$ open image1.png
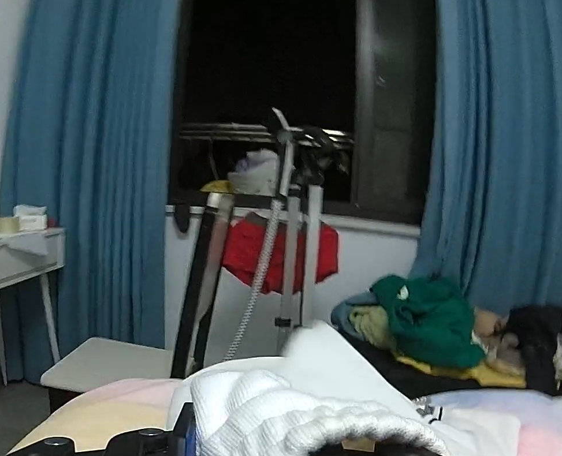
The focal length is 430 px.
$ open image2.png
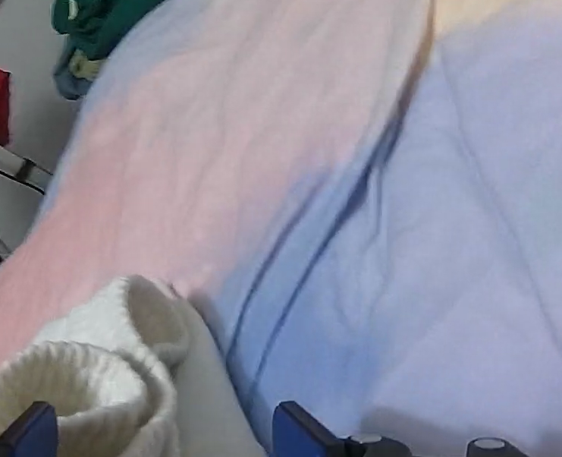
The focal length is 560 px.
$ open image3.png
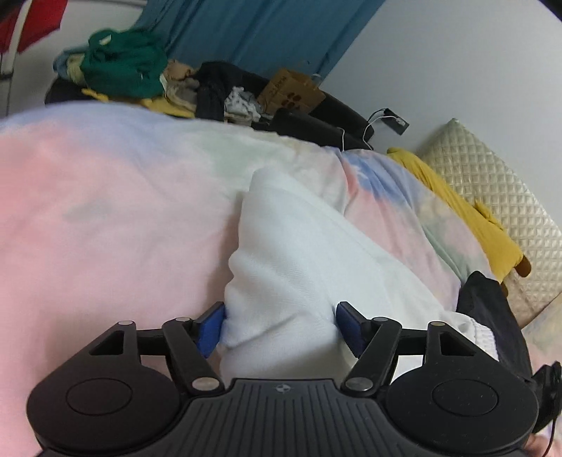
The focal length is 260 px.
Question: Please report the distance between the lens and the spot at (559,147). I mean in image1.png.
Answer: 5.6 ft

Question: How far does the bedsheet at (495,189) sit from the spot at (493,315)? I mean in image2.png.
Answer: 0.2 ft

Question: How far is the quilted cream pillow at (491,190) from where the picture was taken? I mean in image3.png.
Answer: 3.3 ft

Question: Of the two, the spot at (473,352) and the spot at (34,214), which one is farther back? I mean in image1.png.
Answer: the spot at (34,214)

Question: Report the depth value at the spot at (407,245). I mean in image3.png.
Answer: 2.0 ft

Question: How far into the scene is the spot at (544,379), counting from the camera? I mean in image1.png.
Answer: 3.9 ft

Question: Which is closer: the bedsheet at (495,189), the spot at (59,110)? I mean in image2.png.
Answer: the bedsheet at (495,189)

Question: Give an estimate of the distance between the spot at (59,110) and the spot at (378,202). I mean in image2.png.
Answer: 5.5 ft

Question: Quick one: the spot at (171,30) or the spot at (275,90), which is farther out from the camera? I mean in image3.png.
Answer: the spot at (275,90)

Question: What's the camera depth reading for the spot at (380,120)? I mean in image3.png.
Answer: 5.1 ft

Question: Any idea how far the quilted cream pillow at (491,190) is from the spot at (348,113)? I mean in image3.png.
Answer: 3.3 ft

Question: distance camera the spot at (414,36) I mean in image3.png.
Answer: 4.0 ft

